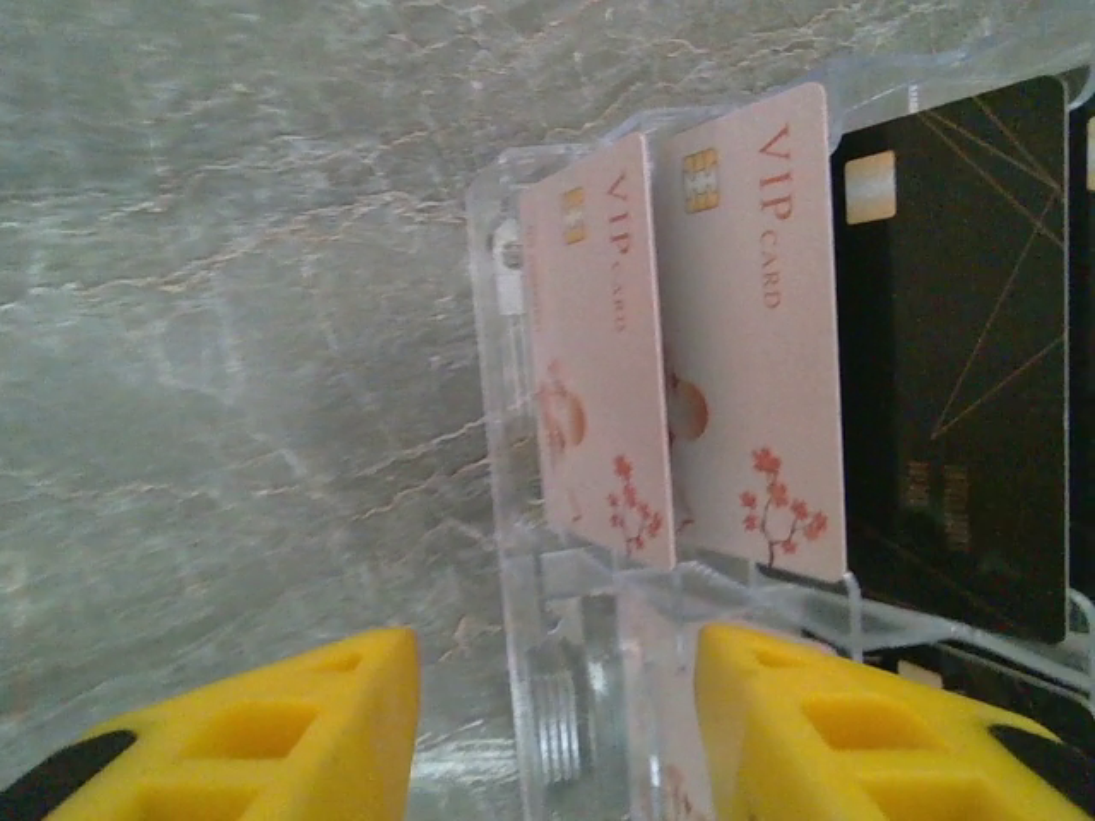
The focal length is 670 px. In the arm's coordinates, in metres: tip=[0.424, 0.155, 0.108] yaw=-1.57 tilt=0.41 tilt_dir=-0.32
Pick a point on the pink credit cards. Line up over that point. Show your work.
Pink credit cards: at (753, 310)
Where the gripper would land: (511, 514)
Error right in the picture: about 0.041 m
Error up in the picture: about 0.050 m
Picture right, in the arm's axes = (cos(yaw), sin(yaw)) = (cos(-1.57), sin(-1.57)) = (0.001, -1.000)
Picture up, in the arm's axes = (-sin(yaw), cos(yaw)) = (1.000, 0.001)
Move = error right * picture right + error up * picture up = 0.041 * (0.001, -1.000) + 0.050 * (1.000, 0.001) = (0.050, -0.041) m
Goal = tip + move = (0.424, 0.155) + (0.050, -0.041) = (0.474, 0.114) m
Distance to move = sqrt(0.050^2 + (-0.041)^2) = 0.065 m
Lined up already (within 0.02 m)? 0.065 >= 0.02, so no
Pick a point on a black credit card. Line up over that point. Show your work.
Black credit card: at (958, 342)
Where the gripper would land: (511, 514)
Error right in the picture: about 0.068 m
Error up in the picture: about 0.044 m
Picture right, in the arm's axes = (cos(yaw), sin(yaw)) = (cos(-1.57), sin(-1.57)) = (0.001, -1.000)
Picture up, in the arm's axes = (-sin(yaw), cos(yaw)) = (1.000, 0.001)
Move = error right * picture right + error up * picture up = 0.068 * (0.001, -1.000) + 0.044 * (1.000, 0.001) = (0.044, -0.068) m
Goal = tip + move = (0.424, 0.155) + (0.044, -0.068) = (0.468, 0.087) m
Distance to move = sqrt(0.044^2 + (-0.068)^2) = 0.081 m
Lined up already (within 0.02 m)? 0.081 >= 0.02, so no
